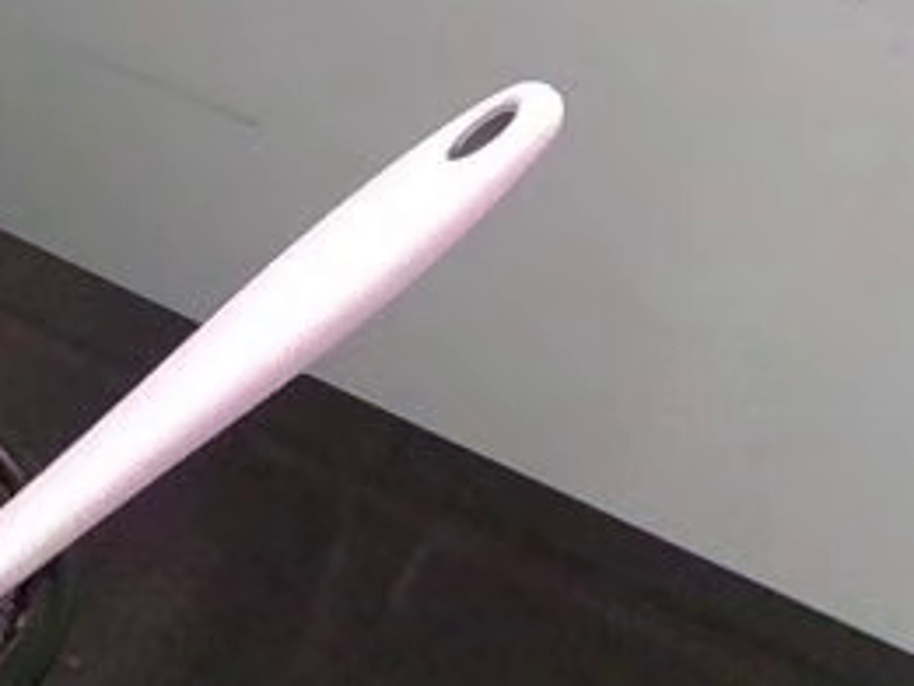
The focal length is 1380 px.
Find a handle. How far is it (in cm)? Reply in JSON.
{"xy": [383, 236], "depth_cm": 17.7}
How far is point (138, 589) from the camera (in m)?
0.34
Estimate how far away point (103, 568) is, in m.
0.34
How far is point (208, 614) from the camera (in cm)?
34.2
